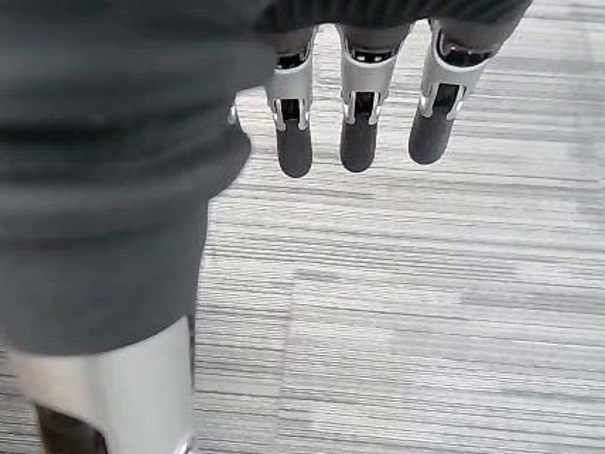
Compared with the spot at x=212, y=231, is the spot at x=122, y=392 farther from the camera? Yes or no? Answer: No
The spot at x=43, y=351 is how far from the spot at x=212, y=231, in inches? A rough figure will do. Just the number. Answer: 21
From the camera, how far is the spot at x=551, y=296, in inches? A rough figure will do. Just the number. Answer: 23
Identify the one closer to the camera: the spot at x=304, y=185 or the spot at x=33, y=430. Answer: spot at x=33, y=430
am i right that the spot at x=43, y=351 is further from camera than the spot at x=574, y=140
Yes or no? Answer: No
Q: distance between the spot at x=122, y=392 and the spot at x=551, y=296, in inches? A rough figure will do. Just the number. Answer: 25
